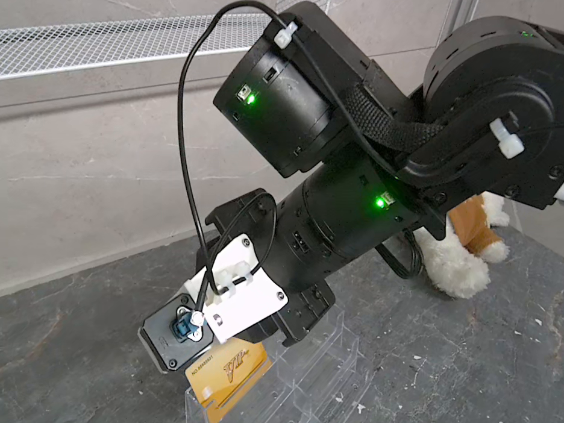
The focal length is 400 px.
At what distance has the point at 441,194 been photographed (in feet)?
0.743

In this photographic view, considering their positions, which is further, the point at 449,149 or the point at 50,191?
the point at 50,191

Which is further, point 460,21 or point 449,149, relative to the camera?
point 460,21

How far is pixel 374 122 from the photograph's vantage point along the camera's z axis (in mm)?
212

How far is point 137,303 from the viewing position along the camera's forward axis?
529 mm

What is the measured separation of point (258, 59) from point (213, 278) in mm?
130

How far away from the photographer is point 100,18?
0.467 m

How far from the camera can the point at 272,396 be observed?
44.6 centimetres

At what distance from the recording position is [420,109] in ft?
0.715

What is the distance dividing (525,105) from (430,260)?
45.6cm

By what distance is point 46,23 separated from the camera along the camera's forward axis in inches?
17.15

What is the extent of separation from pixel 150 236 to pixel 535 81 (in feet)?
1.859

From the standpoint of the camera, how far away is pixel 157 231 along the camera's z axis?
648 mm

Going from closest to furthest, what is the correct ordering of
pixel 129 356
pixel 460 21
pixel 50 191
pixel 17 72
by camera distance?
pixel 17 72, pixel 129 356, pixel 50 191, pixel 460 21

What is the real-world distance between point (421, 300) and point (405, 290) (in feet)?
0.083

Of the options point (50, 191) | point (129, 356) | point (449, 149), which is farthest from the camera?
point (50, 191)

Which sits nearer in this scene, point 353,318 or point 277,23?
point 277,23

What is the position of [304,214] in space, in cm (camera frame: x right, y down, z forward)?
(1.3, 0.2, 25.3)

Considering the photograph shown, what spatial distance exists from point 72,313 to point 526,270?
0.702 meters

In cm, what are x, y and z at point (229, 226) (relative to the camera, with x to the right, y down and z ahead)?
(-3.8, 1.1, 28.1)

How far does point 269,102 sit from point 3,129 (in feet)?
1.320

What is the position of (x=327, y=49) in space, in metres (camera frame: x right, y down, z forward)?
(0.021, -0.075, 0.214)

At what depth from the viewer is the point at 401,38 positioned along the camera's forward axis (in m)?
0.798
